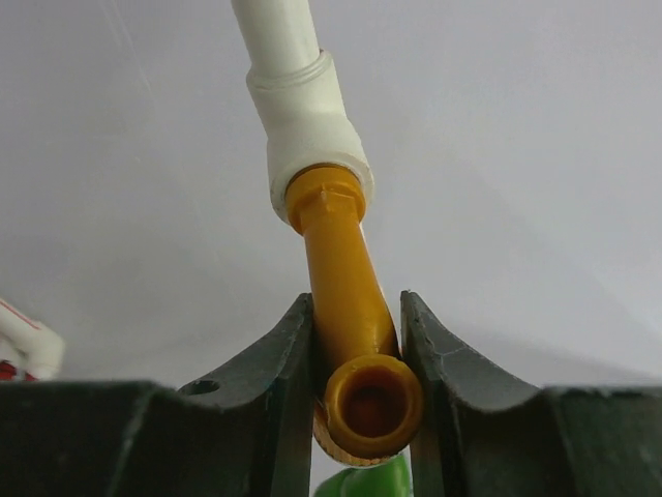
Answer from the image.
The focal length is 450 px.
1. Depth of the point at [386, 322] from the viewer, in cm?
About 12.0 centimeters
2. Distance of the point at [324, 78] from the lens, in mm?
About 159 millimeters
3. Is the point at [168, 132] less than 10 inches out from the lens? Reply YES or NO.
NO
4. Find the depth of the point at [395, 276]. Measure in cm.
About 57.9 centimeters
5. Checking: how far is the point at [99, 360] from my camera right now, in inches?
About 22.6 inches
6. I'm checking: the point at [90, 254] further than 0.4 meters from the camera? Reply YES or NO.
YES
